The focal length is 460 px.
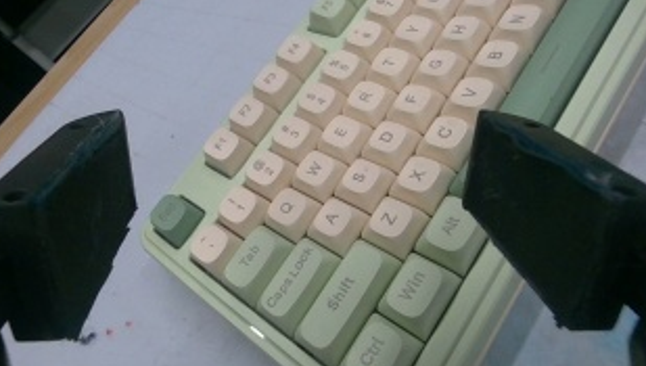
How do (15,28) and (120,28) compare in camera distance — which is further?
(15,28)

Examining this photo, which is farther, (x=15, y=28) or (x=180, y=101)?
(x=15, y=28)

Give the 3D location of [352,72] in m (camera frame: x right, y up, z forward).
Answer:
(0.012, 0.047, 0.195)

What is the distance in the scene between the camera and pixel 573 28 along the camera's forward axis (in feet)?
0.560

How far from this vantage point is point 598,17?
0.169 m

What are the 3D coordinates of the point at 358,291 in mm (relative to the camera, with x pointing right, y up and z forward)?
(11, -35, 150)

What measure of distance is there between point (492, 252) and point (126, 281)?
0.582ft

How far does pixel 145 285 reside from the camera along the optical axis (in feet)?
0.734

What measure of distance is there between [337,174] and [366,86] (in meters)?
0.041

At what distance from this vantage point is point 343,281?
15.3 centimetres

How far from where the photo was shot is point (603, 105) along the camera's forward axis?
16.2cm

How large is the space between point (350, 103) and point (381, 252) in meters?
0.066

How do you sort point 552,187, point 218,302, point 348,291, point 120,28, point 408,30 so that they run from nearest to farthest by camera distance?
point 552,187 < point 348,291 < point 218,302 < point 408,30 < point 120,28

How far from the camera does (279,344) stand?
6.15 inches

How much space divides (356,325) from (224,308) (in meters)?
0.053

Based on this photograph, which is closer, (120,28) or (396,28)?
(396,28)

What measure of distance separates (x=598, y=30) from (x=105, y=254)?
0.178m

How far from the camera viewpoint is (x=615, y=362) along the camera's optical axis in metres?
0.142

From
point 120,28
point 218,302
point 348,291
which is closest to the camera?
point 348,291

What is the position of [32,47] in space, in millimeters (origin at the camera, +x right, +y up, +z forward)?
(-954, 446, 1381)

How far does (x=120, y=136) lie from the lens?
0.092m

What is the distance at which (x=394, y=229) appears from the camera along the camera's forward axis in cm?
15.5
